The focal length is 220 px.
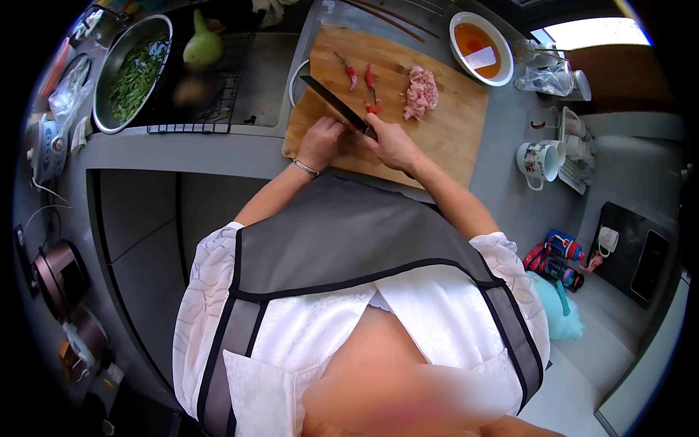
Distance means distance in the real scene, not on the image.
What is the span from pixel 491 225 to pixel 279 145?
16.21 inches

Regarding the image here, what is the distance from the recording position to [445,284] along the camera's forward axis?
0.188m

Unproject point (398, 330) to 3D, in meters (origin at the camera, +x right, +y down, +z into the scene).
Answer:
(0.035, 0.091, 0.167)

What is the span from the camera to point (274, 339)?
5.43 inches

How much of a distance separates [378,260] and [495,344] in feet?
0.437

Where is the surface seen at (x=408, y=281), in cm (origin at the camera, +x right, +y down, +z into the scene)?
(4.6, 5.4, 18.9)

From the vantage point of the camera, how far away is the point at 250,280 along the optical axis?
0.177 m

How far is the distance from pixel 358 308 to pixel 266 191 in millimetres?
261

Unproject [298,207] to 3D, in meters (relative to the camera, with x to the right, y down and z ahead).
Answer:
(-0.064, -0.014, 0.241)

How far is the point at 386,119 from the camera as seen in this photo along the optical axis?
1.412ft

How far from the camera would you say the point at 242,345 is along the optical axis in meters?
0.137

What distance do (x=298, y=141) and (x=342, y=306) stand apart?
352 mm

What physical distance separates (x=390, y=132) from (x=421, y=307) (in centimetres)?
27.1

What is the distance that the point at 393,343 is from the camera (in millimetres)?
157

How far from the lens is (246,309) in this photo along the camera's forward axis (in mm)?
156

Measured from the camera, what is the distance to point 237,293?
0.518 feet

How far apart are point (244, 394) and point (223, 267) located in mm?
147

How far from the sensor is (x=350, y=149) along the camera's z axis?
17.35 inches
